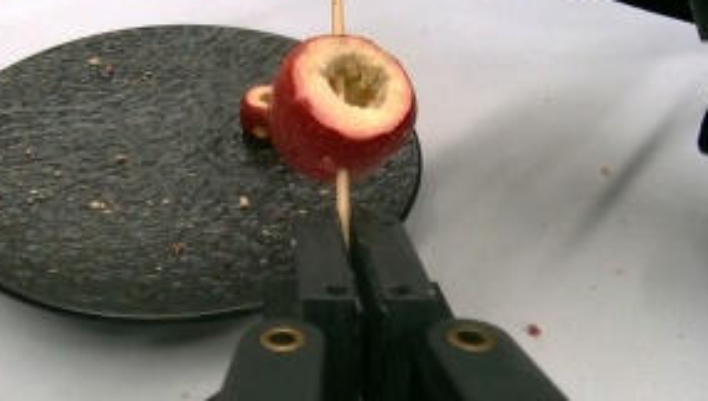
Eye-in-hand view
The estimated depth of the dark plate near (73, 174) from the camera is 22 centimeters.
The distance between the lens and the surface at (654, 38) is 43 centimeters.
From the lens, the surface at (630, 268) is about 24 centimeters away.
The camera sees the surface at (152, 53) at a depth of 29 centimeters.
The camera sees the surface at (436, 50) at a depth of 37 centimeters.
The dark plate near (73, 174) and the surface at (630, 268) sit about 24 centimeters from each other.
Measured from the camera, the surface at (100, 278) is 17 centimeters away.
